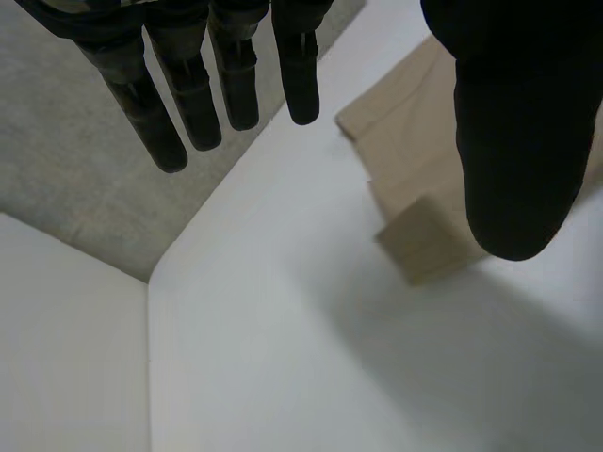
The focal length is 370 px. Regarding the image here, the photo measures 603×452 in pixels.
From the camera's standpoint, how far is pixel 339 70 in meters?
0.550

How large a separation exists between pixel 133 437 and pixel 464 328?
1.117 feet

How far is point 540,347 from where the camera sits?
175mm

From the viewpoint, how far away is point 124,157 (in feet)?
1.903

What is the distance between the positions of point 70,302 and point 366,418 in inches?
16.61

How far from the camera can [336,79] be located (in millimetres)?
542

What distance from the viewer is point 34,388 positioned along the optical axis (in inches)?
13.44

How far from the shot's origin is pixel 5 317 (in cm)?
38.6

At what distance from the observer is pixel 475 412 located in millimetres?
177

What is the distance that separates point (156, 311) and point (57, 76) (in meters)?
0.359

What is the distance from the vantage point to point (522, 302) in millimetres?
193

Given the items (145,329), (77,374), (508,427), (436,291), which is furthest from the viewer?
(145,329)

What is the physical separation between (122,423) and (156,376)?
0.070 meters

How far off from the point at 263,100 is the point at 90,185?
1.015ft

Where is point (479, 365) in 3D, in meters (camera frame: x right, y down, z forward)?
(0.091, 0.071, 0.189)

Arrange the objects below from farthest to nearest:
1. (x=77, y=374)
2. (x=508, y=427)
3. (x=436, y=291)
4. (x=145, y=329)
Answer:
1. (x=145, y=329)
2. (x=77, y=374)
3. (x=436, y=291)
4. (x=508, y=427)

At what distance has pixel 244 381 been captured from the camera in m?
0.316

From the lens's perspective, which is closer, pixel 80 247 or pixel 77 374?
pixel 77 374

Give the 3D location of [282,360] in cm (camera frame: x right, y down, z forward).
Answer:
(-1.6, 10.5, 29.6)

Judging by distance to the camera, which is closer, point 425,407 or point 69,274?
point 425,407

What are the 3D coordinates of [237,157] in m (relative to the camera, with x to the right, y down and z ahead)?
(-0.112, -0.124, 0.643)

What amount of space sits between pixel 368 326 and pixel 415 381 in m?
0.053

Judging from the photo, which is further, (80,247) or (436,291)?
(80,247)
